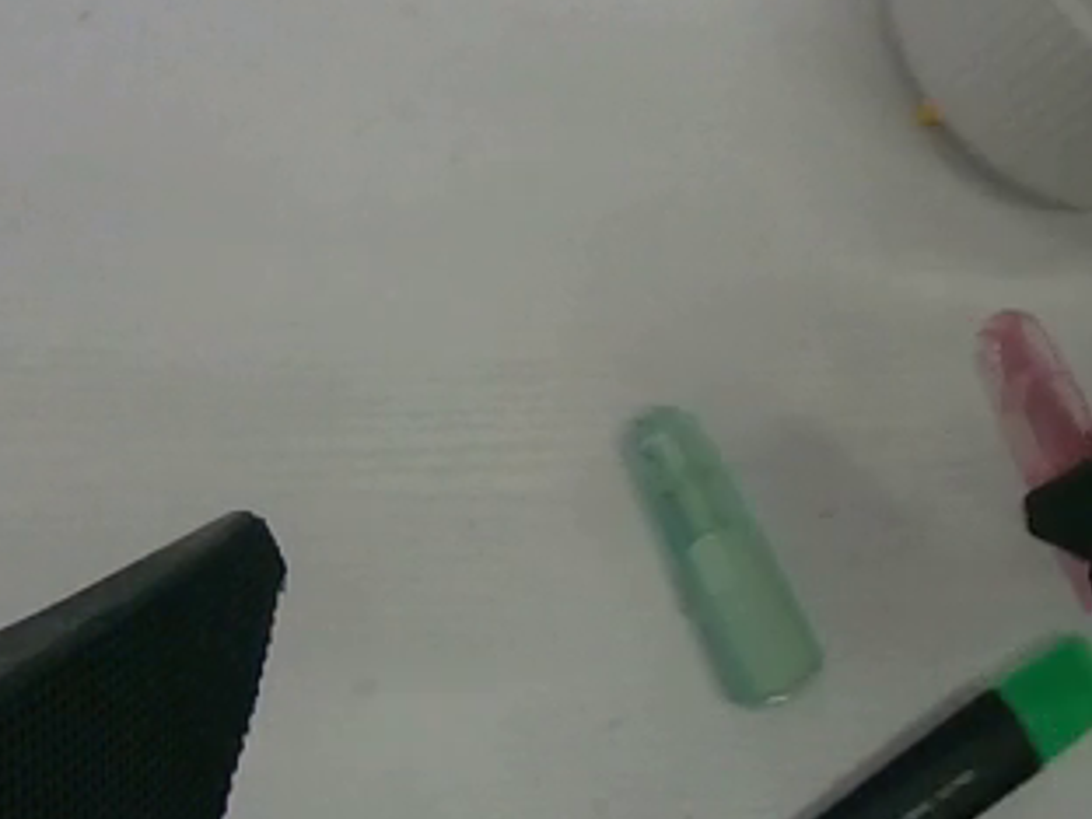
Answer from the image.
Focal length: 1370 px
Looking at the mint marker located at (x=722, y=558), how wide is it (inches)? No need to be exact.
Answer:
1 inch
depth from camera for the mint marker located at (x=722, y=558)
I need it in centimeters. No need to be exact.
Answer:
37 centimeters
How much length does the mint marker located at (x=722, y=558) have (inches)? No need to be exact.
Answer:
3 inches
